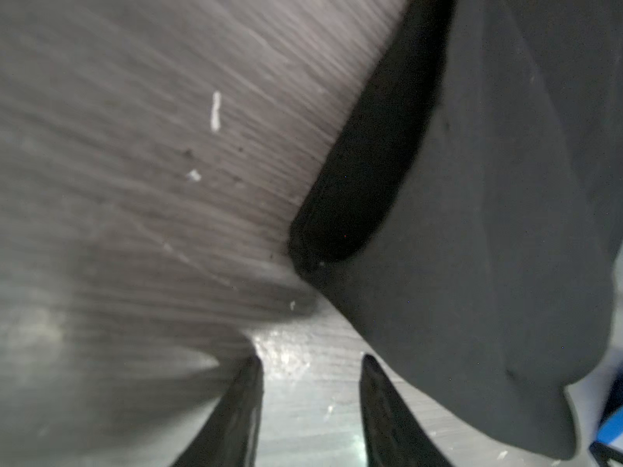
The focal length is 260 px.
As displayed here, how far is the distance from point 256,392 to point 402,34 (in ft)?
0.417

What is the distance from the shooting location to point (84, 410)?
0.071 metres

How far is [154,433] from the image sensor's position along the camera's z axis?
0.270 ft

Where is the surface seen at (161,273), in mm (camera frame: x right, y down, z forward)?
(-42, 11, 73)

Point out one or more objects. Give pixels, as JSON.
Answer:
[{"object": "black skirt", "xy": [451, 242]}]

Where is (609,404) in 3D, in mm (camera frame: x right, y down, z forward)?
(528, 285, 486)

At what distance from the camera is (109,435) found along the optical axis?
0.076 metres

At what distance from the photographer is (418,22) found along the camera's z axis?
0.093 metres

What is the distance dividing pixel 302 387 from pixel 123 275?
0.260 feet

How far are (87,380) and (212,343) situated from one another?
1.26 inches

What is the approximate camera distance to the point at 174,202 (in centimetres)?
7.1

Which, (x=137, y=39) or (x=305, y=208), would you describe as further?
(x=305, y=208)

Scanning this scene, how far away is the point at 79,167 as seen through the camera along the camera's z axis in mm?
59

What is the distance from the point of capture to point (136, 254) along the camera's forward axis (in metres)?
0.069

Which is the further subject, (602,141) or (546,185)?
(602,141)

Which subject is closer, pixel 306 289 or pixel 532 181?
pixel 306 289

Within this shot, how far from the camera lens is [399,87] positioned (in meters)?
0.094

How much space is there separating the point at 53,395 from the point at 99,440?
19 millimetres
